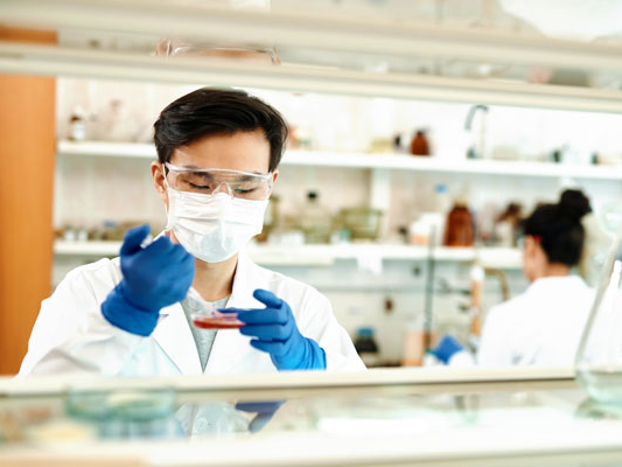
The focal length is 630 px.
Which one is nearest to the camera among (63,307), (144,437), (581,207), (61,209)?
(144,437)

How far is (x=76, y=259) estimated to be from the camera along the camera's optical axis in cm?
335

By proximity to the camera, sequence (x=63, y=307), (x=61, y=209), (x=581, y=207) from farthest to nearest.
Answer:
(x=61, y=209)
(x=581, y=207)
(x=63, y=307)

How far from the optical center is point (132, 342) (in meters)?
1.12

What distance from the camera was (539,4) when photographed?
2.14 ft

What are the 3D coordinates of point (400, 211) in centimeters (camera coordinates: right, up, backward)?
(54, 13, -376)

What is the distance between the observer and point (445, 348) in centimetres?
295

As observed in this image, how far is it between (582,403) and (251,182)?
2.85 ft

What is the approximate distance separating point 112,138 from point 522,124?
2.44 metres

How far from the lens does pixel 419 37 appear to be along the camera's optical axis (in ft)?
2.04

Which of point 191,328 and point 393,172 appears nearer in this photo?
point 191,328

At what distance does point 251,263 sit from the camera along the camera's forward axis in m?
1.71

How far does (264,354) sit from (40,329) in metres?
0.50

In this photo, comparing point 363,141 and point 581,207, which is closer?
point 581,207

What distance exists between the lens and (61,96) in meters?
3.29

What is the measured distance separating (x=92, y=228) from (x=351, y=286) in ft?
4.86

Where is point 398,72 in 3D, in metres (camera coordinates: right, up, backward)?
(0.09, 0.17, -0.65)

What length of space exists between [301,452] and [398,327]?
331 cm

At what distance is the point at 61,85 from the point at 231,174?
7.53ft

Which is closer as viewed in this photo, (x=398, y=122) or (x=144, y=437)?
(x=144, y=437)

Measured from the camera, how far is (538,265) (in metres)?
2.60

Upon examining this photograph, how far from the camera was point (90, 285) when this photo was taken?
1.46 metres

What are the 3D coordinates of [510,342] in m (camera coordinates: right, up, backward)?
(0.79, -0.43, -2.46)
